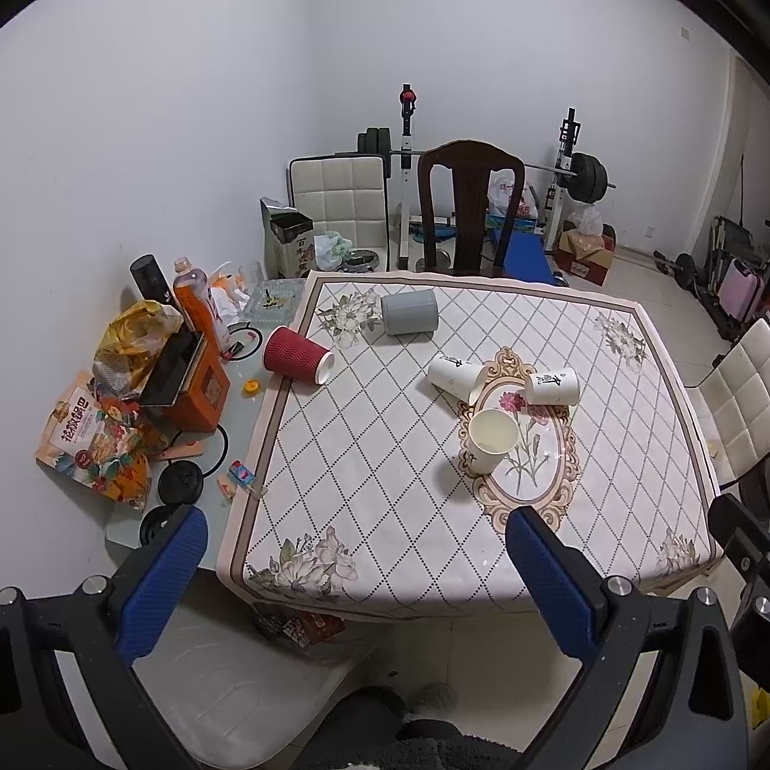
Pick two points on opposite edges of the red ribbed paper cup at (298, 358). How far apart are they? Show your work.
Physical span: about 7.8 cm
Edges: (289, 378), (308, 338)
Apparent span = sqrt((308 - 289)^2 + (378 - 338)^2) = 44 px
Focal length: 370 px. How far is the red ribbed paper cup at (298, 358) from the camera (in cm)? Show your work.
Distance = focal length * physical span / apparent span = 370 * 7.8 / 44 = 65.6 cm
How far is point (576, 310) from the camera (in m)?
0.755
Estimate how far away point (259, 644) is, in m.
0.589
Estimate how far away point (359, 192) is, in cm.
135.4
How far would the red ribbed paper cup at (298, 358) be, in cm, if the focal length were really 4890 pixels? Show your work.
Distance = focal length * physical span / apparent span = 4890 * 7.8 / 44 = 866.9 cm
